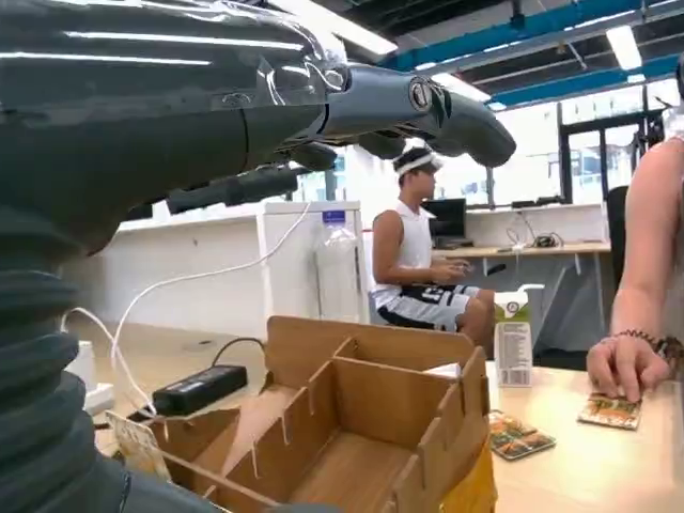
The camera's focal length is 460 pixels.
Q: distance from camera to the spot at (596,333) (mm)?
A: Roughly 1915 mm.
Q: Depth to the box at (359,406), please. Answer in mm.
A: Roughly 299 mm.
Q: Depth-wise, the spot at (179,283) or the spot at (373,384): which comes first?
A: The spot at (373,384).
